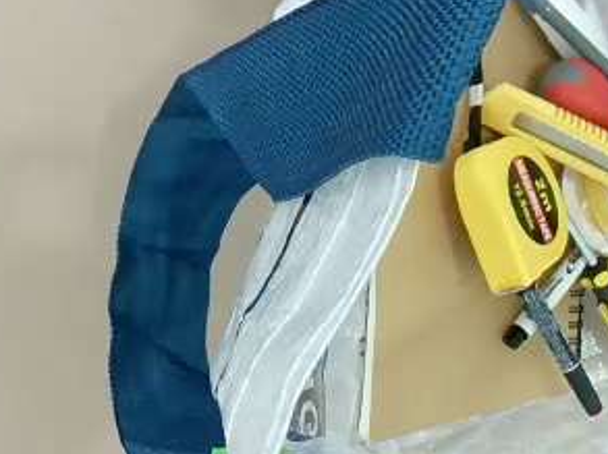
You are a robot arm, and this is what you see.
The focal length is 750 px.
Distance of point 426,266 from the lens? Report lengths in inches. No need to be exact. 9
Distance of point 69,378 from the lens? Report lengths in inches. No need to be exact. 14
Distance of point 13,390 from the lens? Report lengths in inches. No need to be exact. 14
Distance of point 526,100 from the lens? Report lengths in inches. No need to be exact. 8
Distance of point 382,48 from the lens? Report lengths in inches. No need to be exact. 5
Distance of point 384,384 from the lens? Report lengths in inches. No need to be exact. 9
